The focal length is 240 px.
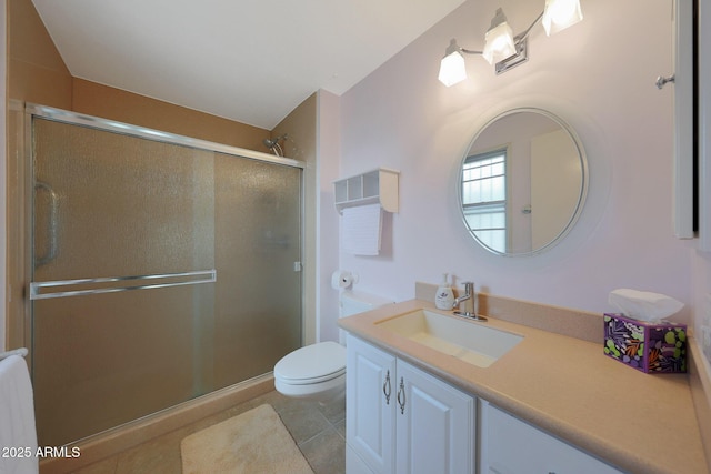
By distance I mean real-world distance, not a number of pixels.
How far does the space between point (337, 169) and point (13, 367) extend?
188 cm

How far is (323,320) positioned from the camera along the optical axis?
2006 mm

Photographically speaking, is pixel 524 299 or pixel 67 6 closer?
pixel 524 299

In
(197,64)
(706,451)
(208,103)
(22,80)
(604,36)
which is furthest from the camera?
(208,103)

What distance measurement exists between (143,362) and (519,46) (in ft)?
8.72

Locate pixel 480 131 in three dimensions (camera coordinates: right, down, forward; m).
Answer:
(0.59, -0.50, 1.15)

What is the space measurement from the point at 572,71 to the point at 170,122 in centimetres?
274

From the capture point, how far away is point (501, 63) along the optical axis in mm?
1106

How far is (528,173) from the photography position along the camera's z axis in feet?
3.37

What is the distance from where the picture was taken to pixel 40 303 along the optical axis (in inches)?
48.6

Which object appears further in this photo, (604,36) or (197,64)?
(197,64)

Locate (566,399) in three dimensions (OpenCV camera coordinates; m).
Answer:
(0.49, 0.38, 0.57)

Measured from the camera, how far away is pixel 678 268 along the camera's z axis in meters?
0.74

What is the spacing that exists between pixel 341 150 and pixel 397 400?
1.75 m

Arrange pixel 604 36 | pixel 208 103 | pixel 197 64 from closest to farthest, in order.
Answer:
pixel 604 36
pixel 197 64
pixel 208 103

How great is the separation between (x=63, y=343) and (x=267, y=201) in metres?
1.39

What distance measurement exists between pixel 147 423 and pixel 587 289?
2.37m

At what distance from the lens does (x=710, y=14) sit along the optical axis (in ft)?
1.35

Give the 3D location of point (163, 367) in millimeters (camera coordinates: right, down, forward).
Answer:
(-1269, 868, 1609)

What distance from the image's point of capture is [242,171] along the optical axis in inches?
73.9

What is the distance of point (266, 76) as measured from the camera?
1768mm

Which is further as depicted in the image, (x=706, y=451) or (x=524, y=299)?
(x=524, y=299)

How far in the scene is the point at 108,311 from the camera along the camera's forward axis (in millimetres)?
1431
